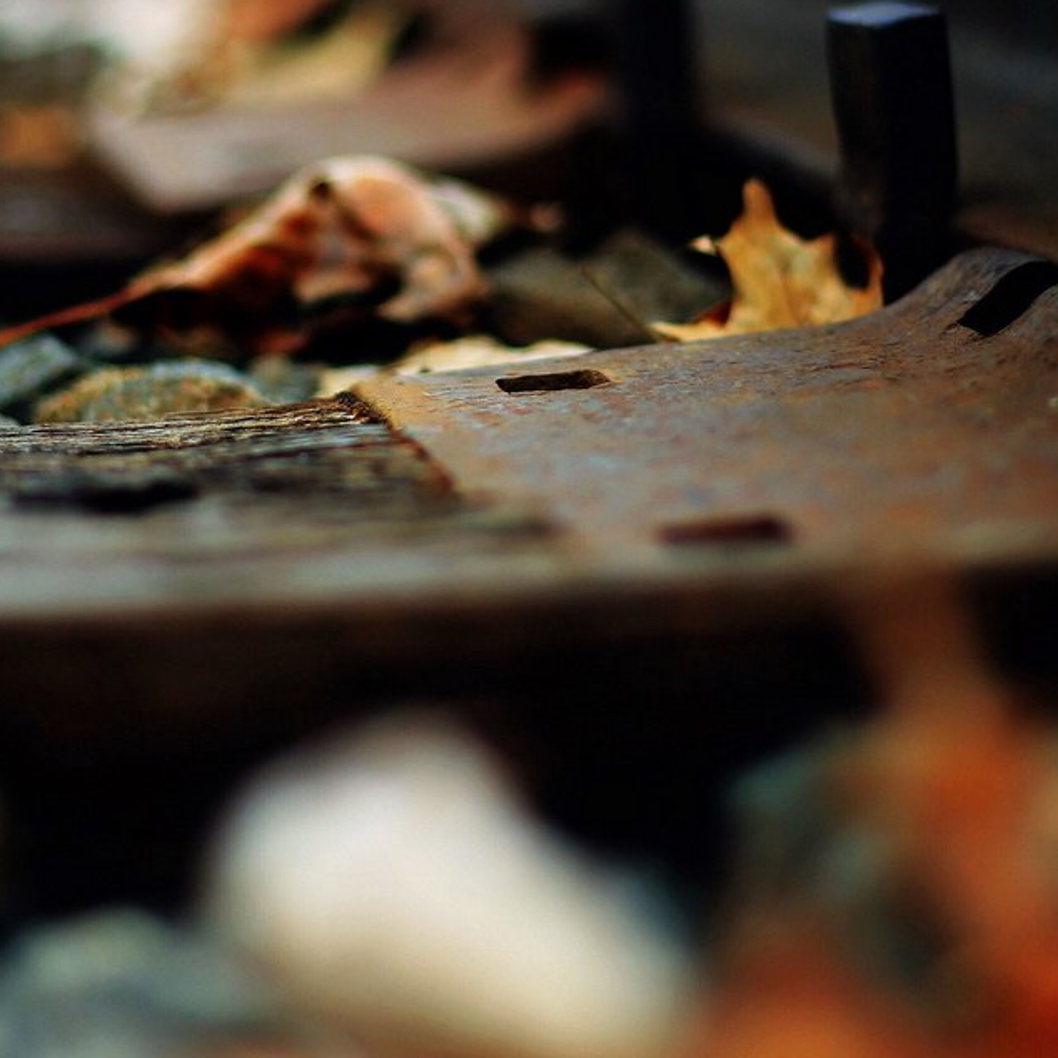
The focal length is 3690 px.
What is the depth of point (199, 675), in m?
0.485
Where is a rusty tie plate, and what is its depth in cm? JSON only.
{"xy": [886, 431], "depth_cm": 56.7}
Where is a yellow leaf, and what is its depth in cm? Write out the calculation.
Location: (778, 277)
Endpoints: (653, 324), (880, 274)
Span in pixels = √((880 − 653)² + (324 − 274)²) = 232 px
Physical span ≈ 4.4 cm
Distance = focal length × physical span ÷ span in pixels = 3690 × 4.4 ÷ 232 = 70.0 cm
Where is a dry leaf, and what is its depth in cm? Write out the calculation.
Location: (341, 251)
Endpoints: (137, 289), (516, 217)
Span in pixels = √((516 − 137)² + (289 − 217)²) = 386 px
Physical span ≈ 7.7 cm
Distance = focal length × physical span ÷ span in pixels = 3690 × 7.7 ÷ 386 = 73.6 cm
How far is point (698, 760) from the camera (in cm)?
49.6
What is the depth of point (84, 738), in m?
0.486
